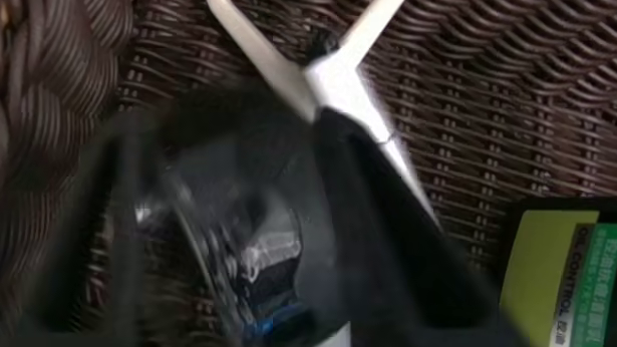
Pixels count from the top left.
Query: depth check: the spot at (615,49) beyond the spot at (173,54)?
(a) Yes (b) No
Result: a
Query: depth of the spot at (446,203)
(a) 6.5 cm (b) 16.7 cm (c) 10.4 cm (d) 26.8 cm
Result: d
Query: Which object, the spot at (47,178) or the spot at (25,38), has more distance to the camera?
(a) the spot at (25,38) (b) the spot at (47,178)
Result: b
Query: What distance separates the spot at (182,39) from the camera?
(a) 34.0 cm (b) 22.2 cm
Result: b
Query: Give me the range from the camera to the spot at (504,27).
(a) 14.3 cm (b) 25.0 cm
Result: b
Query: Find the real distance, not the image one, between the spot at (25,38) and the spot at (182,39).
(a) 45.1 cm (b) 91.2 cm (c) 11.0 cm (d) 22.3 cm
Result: c
